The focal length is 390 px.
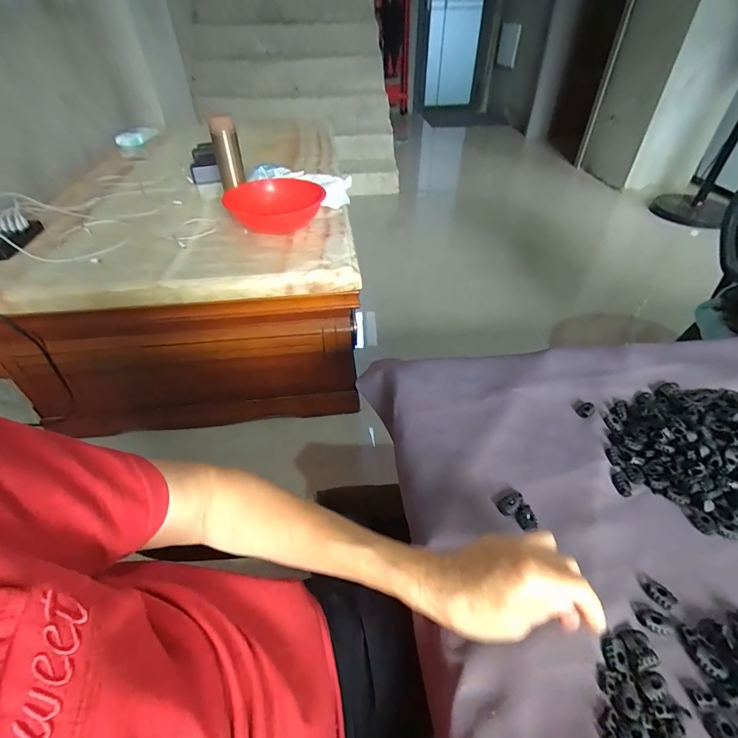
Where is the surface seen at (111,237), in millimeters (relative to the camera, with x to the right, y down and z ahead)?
(-687, -349, 1049)

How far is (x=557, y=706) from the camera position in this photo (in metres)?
0.293

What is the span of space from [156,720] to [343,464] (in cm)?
95.6

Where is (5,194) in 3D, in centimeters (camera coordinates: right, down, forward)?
(-94.0, -45.2, 101.7)

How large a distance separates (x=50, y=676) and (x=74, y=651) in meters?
0.011

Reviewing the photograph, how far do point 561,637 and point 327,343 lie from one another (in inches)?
30.72

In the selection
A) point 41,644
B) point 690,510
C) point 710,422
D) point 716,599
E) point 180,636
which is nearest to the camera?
point 41,644

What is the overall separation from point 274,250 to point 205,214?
35.0 cm

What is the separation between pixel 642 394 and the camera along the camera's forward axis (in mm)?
530

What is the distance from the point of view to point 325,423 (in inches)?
47.25

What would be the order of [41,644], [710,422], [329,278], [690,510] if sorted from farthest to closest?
[329,278]
[710,422]
[690,510]
[41,644]

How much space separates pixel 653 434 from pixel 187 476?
50.2 cm

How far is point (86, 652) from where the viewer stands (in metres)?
0.182

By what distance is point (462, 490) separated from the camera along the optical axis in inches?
16.78

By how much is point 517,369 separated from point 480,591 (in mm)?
338

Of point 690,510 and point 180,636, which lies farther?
point 690,510

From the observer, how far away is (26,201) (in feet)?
3.463

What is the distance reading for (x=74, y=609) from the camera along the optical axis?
0.186 meters

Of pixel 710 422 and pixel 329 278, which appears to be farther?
pixel 329 278

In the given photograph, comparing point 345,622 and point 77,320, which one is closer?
point 345,622

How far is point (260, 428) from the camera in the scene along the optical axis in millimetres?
1192

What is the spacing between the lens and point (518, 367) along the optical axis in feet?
1.806

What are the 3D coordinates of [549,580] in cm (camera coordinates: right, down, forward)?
(12.7, 14.9, 27.7)
